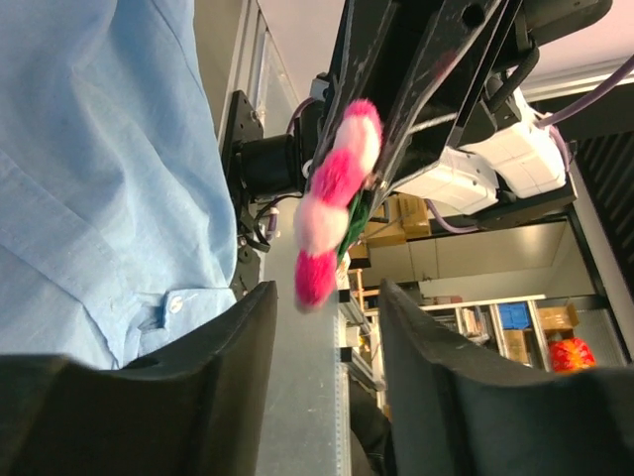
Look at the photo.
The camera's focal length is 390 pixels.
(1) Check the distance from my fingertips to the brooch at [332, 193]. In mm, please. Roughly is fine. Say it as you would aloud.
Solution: Fifty-eight millimetres
